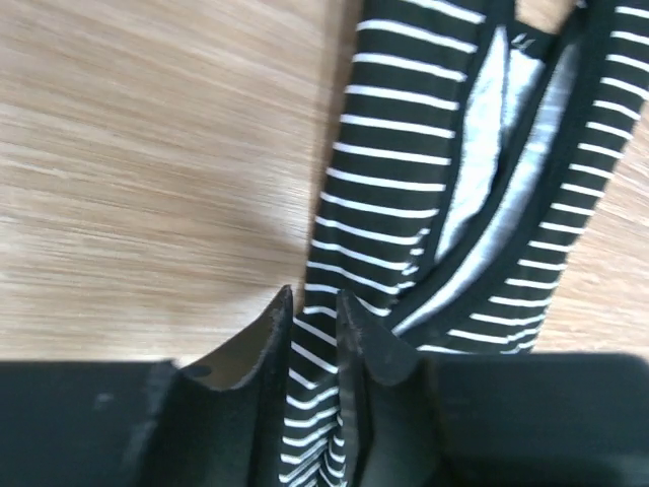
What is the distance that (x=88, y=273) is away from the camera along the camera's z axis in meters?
0.13

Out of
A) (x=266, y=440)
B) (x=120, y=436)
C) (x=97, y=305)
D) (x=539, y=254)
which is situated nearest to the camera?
(x=120, y=436)

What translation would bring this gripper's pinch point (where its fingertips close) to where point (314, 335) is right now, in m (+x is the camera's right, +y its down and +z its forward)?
(-0.001, 0.018, 0.014)

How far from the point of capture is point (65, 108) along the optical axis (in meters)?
0.11

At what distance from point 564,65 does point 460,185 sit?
6.9cm

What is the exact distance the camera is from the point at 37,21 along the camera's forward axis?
10.4cm

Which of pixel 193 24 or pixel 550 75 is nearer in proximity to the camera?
pixel 193 24

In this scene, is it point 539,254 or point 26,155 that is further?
point 539,254

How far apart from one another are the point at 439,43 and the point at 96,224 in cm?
13.0

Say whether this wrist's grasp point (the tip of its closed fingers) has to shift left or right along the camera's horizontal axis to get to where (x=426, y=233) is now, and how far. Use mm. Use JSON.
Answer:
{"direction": "right", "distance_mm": 46}

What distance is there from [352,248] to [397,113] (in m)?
0.05

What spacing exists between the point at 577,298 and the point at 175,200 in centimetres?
24.4

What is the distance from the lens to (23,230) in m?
0.12

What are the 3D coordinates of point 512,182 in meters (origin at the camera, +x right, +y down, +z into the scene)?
(0.084, -0.028, 0.177)

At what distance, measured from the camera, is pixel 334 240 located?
0.15m

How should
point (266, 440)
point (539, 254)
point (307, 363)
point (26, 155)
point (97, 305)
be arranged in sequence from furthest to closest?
point (539, 254) → point (307, 363) → point (97, 305) → point (26, 155) → point (266, 440)

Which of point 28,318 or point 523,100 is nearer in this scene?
point 28,318

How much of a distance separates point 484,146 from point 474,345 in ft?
0.31

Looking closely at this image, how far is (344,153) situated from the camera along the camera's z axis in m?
0.15

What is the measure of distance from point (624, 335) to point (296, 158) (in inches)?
11.41

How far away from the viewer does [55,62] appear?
0.11m

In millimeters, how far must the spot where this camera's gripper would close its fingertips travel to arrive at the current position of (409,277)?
47

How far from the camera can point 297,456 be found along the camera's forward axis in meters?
0.18

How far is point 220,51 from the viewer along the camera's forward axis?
12.4cm

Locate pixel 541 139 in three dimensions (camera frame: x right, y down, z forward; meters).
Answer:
(0.095, -0.047, 0.174)

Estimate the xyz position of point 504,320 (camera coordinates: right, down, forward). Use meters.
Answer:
(0.088, 0.036, 0.194)

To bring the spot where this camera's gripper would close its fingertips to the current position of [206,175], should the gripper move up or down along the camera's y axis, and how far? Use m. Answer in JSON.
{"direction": "up", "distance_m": 0.042}
